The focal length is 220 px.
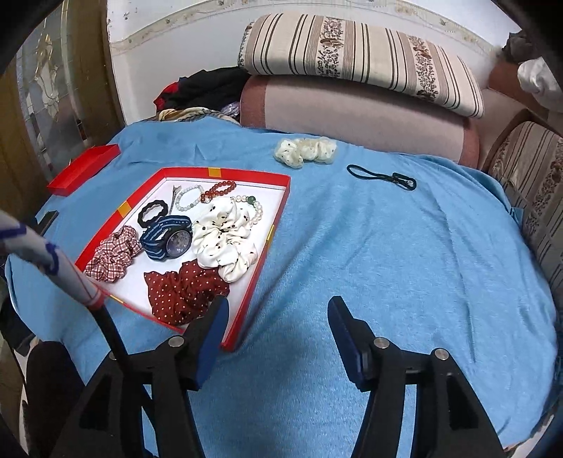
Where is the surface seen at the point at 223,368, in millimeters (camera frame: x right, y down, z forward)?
(-51, 117, 173)

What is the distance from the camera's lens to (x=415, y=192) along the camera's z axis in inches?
14.19

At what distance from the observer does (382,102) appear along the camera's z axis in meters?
0.452

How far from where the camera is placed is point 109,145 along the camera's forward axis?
51.0 cm

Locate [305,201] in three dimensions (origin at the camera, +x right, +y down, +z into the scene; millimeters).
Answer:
(44, -65, 335)

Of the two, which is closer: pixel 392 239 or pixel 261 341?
pixel 261 341

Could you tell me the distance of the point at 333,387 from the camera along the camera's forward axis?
16.0 centimetres

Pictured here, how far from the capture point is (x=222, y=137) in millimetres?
520

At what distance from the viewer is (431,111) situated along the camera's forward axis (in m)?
0.415

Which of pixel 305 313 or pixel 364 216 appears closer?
pixel 305 313

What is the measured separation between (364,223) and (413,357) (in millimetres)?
260

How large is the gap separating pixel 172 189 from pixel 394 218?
389 mm

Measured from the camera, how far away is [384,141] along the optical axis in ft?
1.692

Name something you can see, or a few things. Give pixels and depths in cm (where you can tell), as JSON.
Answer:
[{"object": "cream scrunchie", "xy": [305, 150], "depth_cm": 39.5}, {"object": "black band", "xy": [382, 177]}]

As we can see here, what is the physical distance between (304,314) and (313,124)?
21.12 inches

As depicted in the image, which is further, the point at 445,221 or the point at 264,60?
the point at 264,60

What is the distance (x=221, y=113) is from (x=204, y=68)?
38.4cm

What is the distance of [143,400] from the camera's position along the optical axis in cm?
5.5
